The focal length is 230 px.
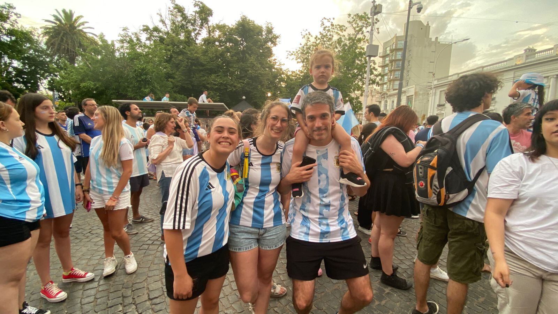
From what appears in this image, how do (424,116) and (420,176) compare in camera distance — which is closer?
(420,176)

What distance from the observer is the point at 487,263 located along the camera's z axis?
355 centimetres

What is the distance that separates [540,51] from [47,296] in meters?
37.2

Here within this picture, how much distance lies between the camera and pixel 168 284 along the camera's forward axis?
1676 millimetres

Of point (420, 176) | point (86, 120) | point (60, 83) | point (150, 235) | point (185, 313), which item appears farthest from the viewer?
point (60, 83)

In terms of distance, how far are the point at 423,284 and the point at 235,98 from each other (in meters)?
25.5

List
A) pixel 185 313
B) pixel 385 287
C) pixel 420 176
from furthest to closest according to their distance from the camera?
pixel 385 287, pixel 420 176, pixel 185 313

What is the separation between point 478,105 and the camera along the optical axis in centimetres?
223

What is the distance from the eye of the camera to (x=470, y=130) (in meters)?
2.03

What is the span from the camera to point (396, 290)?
285 cm

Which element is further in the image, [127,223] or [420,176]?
[127,223]

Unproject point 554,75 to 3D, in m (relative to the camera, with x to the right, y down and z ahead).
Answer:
(25.51, -7.51, 21.38)

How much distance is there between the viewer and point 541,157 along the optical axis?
1.56 m

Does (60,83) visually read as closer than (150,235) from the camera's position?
No

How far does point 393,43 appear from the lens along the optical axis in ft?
190

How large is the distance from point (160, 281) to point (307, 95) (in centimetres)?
293

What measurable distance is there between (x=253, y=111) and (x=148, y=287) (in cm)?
260

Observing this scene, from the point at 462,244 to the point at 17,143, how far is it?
449 cm

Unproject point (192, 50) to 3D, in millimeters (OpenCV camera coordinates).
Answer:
(-9048, -11205, 24188)

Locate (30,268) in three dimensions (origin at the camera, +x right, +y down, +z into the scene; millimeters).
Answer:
(-3505, 1574, 3250)

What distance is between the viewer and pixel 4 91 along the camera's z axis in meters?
3.54

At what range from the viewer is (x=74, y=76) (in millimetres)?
18531

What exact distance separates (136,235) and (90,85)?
64.9 feet
